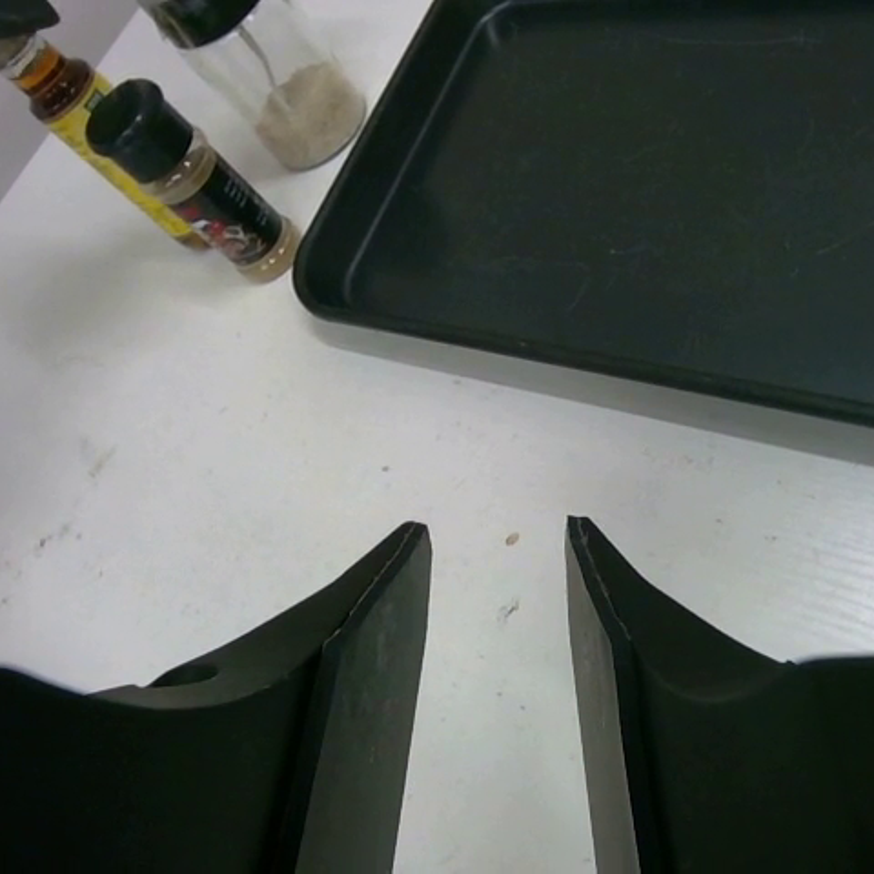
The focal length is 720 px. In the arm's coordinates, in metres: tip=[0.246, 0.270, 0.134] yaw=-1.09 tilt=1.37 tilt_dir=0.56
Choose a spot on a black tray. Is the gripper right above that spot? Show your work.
Black tray: pixel (814, 208)
Going straight down, the gripper lands at: (634, 643)
Gap right in the picture ~ 0.089 m
Gap up in the picture ~ 0.159 m
Picture right, in the arm's axes = (cos(yaw), sin(yaw)) = (cos(-1.09), sin(-1.09)) = (0.462, -0.887)
Picture up, in the arm's axes = (-sin(yaw), cos(yaw)) = (0.887, 0.462)
Move = gap right * picture right + gap up * picture up = 0.089 * (0.462, -0.887) + 0.159 * (0.887, 0.462) = (0.182, -0.005) m
New position = tip + move = (0.246, 0.270) + (0.182, -0.005) = (0.428, 0.265) m
Length of the move = sqrt(0.182**2 + (-0.005)**2) = 0.182 m
Lined up (within 0.02 m)? 0.182 >= 0.02, so no
